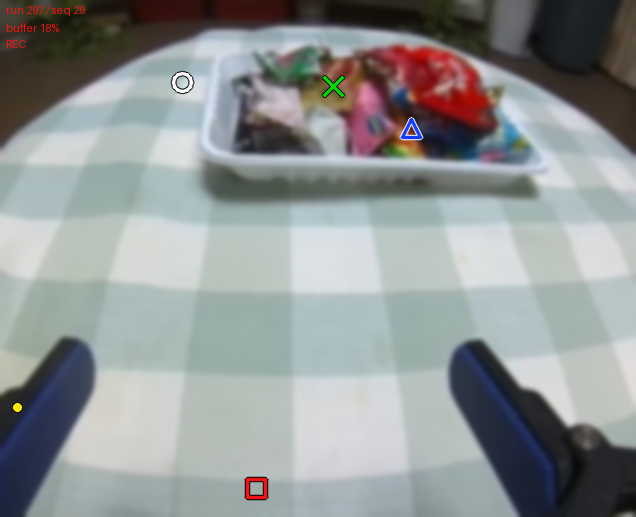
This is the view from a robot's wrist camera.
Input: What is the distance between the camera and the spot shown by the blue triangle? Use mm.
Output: 331 mm
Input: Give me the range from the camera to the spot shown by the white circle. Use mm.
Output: 398 mm
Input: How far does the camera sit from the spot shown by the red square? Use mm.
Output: 172 mm
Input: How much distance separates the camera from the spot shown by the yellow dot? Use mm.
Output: 67 mm
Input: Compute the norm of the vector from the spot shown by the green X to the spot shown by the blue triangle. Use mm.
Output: 71 mm
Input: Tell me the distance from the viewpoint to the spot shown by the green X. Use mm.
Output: 318 mm
